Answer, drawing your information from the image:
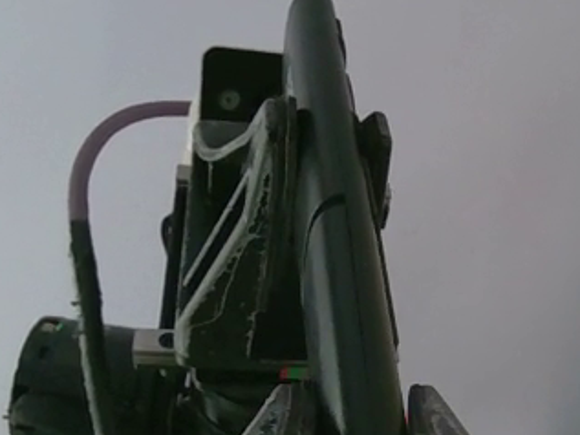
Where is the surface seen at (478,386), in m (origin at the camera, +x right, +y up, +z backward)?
(0.169, -0.151, -0.685)

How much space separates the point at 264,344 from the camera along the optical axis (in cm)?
22.3

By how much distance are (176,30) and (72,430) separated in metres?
0.387

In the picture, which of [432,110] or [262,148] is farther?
[432,110]

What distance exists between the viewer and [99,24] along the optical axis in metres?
0.646

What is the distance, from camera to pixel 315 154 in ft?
0.564

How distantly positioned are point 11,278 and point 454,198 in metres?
0.375

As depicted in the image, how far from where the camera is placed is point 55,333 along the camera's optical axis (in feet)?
1.120

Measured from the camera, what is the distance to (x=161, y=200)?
0.667 metres

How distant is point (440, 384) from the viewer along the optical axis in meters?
0.686

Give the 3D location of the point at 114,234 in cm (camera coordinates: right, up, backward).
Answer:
(-14.3, -1.6, -67.6)

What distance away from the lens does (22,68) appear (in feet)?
2.150

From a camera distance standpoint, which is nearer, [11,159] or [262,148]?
[262,148]

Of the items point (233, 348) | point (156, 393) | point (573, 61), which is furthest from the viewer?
point (573, 61)

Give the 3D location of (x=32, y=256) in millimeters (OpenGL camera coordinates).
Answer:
(-211, -34, -684)

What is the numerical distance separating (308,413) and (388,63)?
0.543 metres

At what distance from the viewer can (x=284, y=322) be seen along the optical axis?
21.6 cm

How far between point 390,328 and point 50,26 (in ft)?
1.881

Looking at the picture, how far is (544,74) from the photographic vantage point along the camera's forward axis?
0.631 metres

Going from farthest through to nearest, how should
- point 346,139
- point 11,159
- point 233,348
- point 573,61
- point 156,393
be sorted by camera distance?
point 11,159, point 573,61, point 156,393, point 233,348, point 346,139

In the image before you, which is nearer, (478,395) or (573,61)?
(573,61)

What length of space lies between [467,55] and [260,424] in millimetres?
559

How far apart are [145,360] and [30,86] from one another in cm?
46.9
